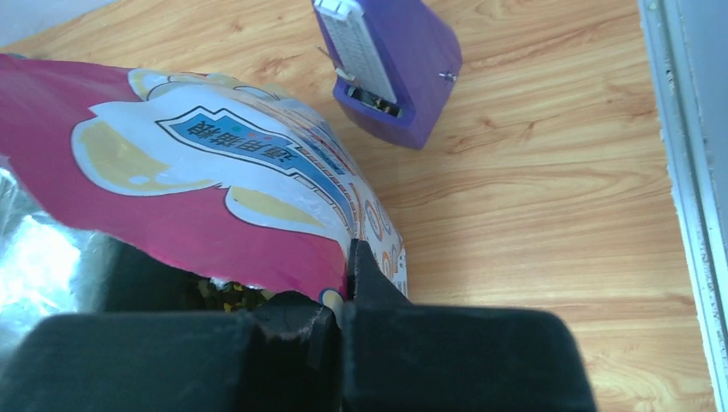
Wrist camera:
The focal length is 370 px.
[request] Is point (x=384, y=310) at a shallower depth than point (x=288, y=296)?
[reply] yes
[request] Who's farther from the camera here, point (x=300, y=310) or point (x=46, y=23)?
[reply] point (x=46, y=23)
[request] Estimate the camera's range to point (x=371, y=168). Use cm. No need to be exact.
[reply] about 39 cm
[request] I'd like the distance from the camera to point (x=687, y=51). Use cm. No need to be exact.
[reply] about 32 cm
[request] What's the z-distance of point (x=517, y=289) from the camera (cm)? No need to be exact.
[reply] about 35 cm
